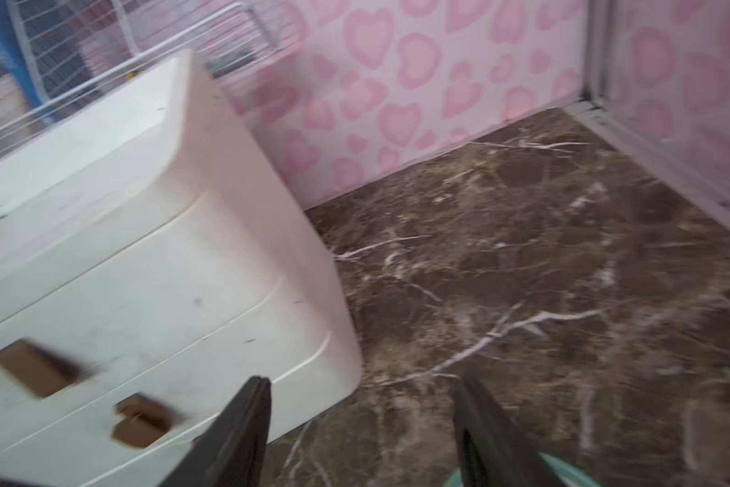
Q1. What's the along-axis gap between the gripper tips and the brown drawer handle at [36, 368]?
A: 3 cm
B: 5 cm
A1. B

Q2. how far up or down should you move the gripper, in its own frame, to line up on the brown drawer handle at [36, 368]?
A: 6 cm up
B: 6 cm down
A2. B

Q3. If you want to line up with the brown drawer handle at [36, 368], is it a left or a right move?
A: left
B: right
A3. A

